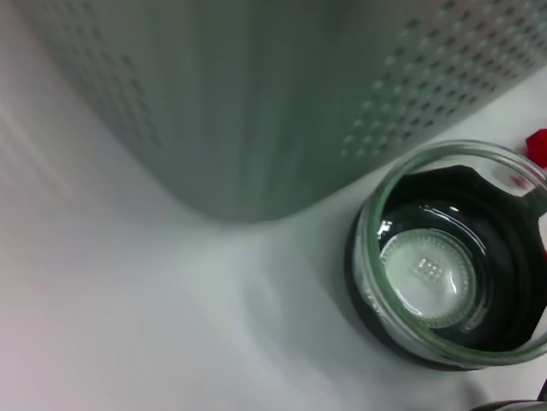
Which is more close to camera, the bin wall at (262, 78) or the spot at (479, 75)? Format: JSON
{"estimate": "bin wall at (262, 78)"}
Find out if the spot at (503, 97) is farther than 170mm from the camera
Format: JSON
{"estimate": true}
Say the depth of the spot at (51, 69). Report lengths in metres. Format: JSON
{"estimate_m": 0.242}
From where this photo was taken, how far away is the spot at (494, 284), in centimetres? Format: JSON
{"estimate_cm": 22.6}
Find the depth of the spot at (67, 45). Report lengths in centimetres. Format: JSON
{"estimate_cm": 19.0}
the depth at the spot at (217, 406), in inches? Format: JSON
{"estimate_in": 8.2}
